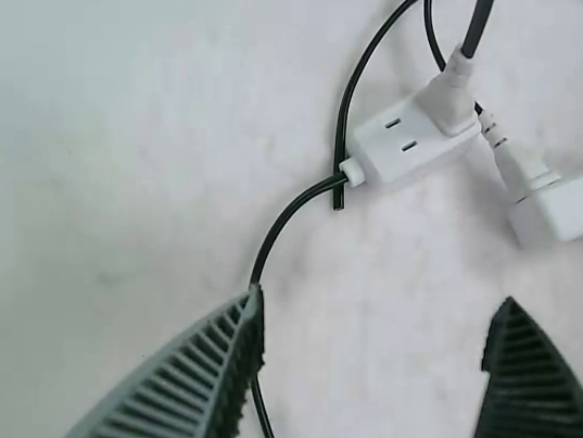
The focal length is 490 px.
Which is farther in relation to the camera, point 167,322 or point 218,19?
point 218,19

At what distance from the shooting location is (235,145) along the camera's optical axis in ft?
0.716

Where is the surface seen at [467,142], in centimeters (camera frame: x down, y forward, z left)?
(-3.0, 19.4, -6.9)

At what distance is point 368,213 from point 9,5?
0.689ft

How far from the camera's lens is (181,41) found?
0.236 metres

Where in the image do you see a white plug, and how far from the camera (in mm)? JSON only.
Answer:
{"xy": [450, 101], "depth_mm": 179}

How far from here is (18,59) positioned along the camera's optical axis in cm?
23.9

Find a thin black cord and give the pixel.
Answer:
[287,216]

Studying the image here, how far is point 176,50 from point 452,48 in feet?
0.424

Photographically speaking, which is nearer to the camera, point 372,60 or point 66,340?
point 66,340

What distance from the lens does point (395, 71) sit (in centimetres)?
22.4

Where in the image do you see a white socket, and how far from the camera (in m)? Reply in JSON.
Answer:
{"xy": [401, 145], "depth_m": 0.192}

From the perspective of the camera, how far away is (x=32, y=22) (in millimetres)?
245

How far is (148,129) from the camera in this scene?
223 mm

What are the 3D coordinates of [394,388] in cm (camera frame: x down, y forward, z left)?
(6.3, 18.4, -3.9)

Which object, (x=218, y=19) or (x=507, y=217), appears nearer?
(x=507, y=217)

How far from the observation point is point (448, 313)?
191 millimetres

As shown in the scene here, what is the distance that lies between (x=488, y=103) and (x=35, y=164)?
0.203 meters

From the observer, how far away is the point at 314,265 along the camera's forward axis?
200 mm

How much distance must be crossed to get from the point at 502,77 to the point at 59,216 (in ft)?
0.669
